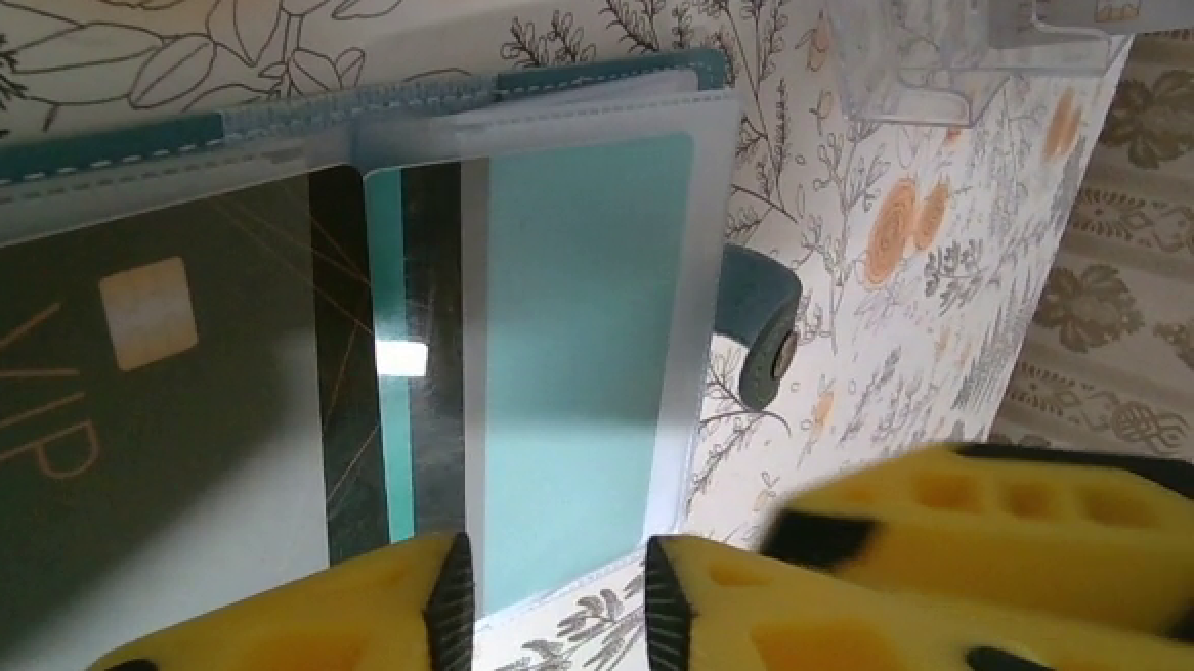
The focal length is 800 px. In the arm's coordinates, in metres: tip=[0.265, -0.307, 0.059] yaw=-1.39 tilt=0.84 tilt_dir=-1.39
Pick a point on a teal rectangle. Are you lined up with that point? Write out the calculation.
Teal rectangle: pixel (570, 340)
Spot straight below the gripper: (391, 457)
Error right in the image ≈ 0.033 m
Error up in the image ≈ 0.007 m
Image right, in the arm's axes = (cos(yaw), sin(yaw)) = (cos(-1.39), sin(-1.39)) = (0.180, -0.984)
Image up, in the arm's axes = (-sin(yaw), cos(yaw)) = (0.984, 0.180)
Move = error right · image right + error up · image up = 0.033 · (0.180, -0.984) + 0.007 · (0.984, 0.180) = (0.013, -0.031) m
Target = tip + move = (0.265, -0.307) + (0.013, -0.031) = (0.278, -0.338) m
Distance to move = √(0.013² + (-0.031)²) = 0.034 m
Lined up (within 0.02 m)? 0.034 ≥ 0.02, so no
